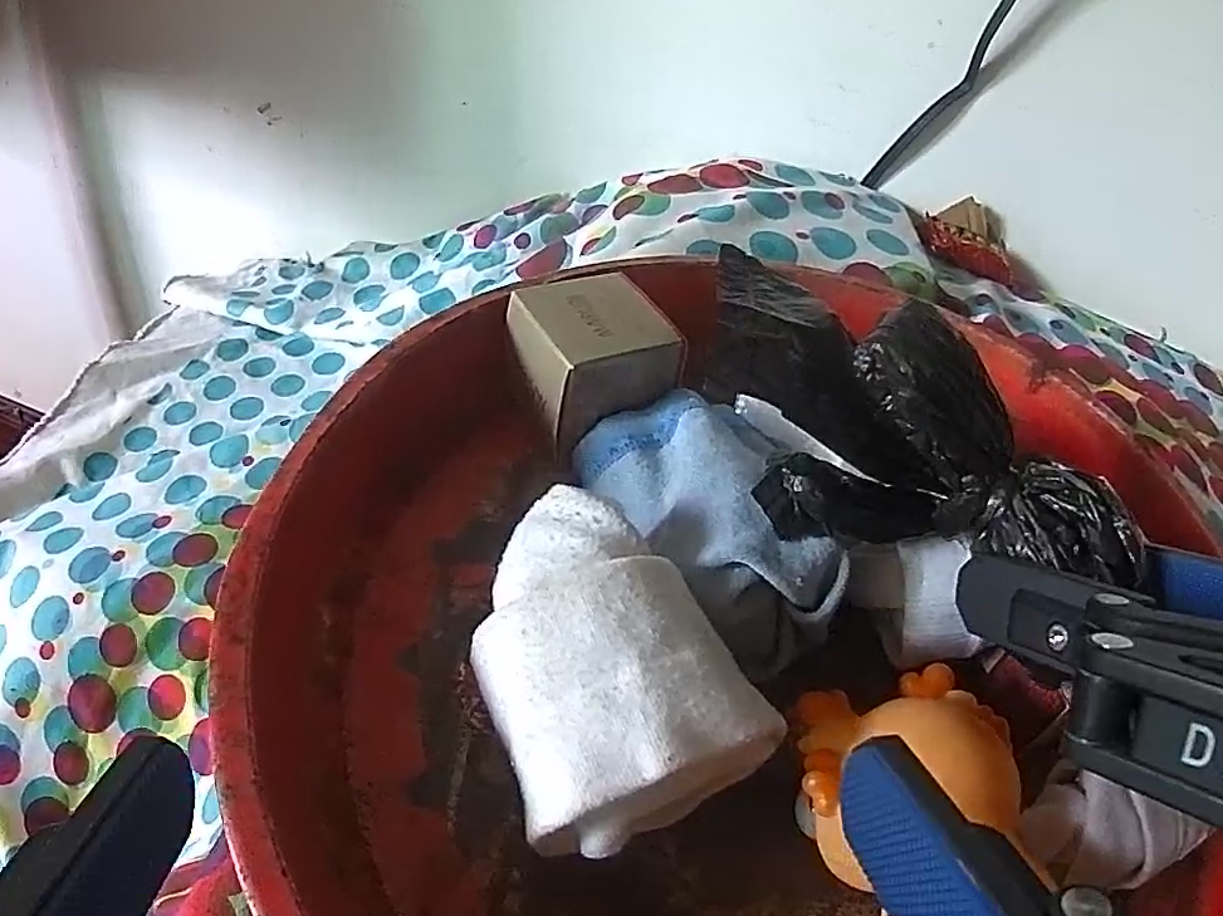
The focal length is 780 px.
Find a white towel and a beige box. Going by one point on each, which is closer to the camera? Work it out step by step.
White towel: pixel (621, 708), depth ≈ 14.7 cm
Beige box: pixel (593, 349), depth ≈ 22.8 cm
Depths: 14.7 < 22.8
Closer: white towel
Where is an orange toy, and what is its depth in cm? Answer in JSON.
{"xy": [949, 730], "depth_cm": 14.6}
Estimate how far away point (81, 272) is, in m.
0.760
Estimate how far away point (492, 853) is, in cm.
16.9
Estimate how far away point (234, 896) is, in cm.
15.8
